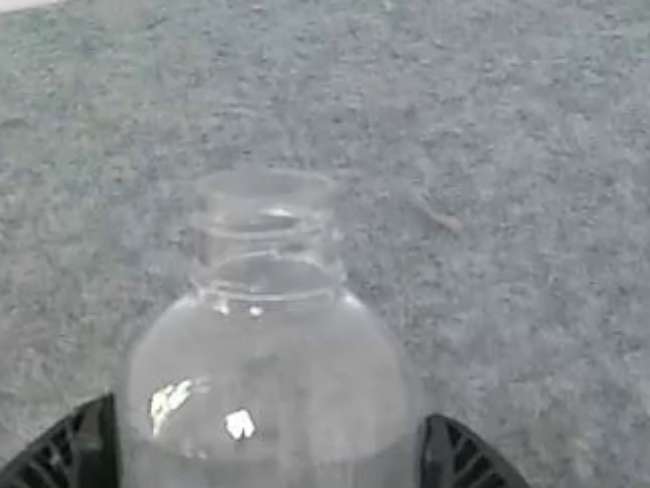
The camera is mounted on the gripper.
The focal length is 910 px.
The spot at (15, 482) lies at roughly 10.9 cm from the camera.
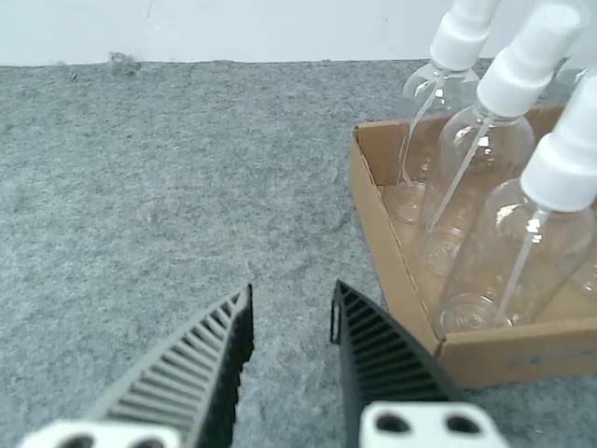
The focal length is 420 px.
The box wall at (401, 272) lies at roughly 22.4 cm from the camera.
